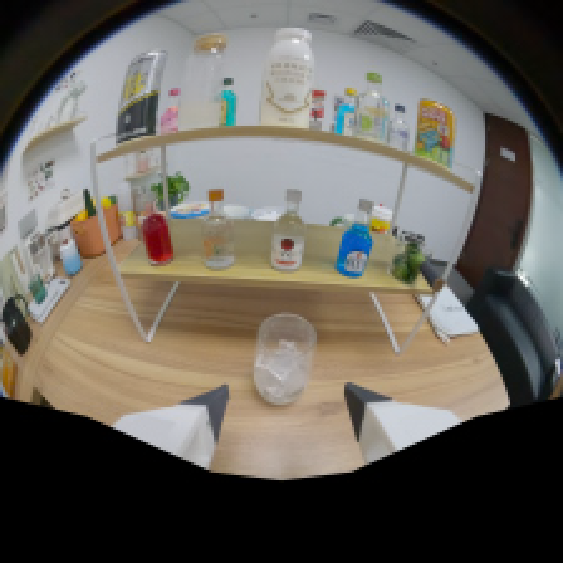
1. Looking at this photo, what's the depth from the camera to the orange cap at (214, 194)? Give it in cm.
Roughly 22.2 cm.
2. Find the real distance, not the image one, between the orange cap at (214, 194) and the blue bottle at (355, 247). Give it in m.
About 0.174 m, straight-line.
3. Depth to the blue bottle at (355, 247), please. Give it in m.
Maybe 0.252 m.
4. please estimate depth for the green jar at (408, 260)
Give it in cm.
The green jar at (408, 260) sits about 25.7 cm away.
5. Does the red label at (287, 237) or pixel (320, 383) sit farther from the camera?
Pixel (320, 383) is further.
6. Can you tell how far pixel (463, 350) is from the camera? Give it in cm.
Looks like 36.2 cm.
